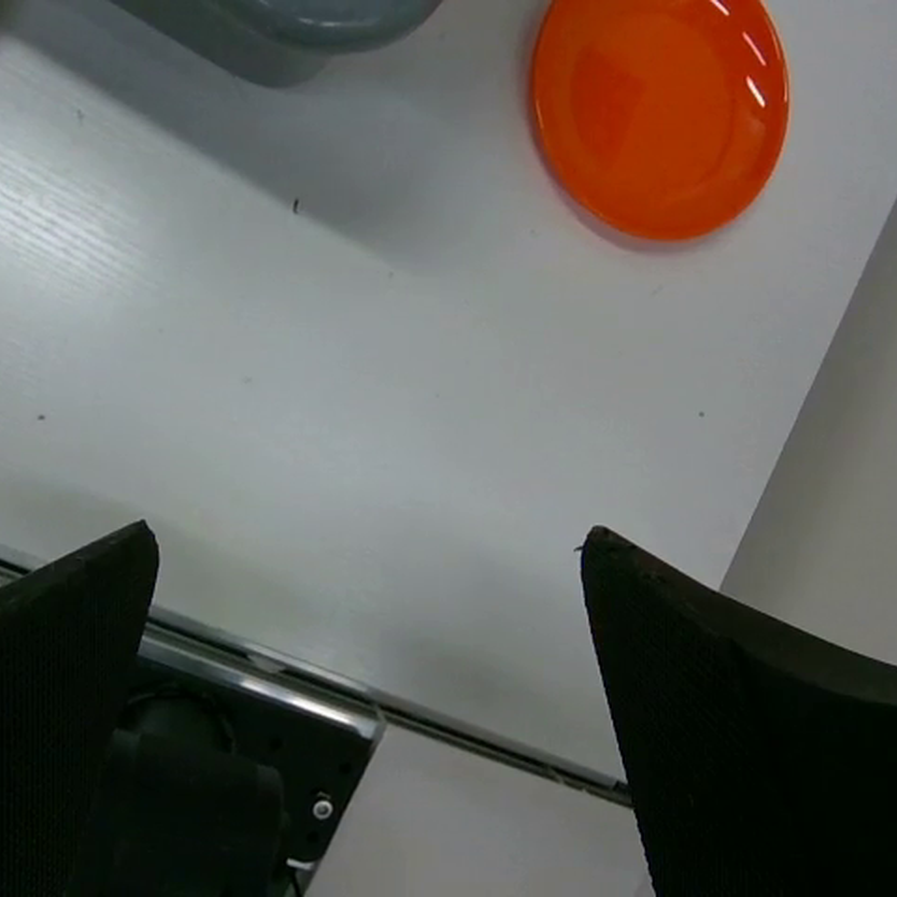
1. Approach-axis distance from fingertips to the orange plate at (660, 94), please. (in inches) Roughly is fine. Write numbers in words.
Twelve inches
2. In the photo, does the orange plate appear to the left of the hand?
No
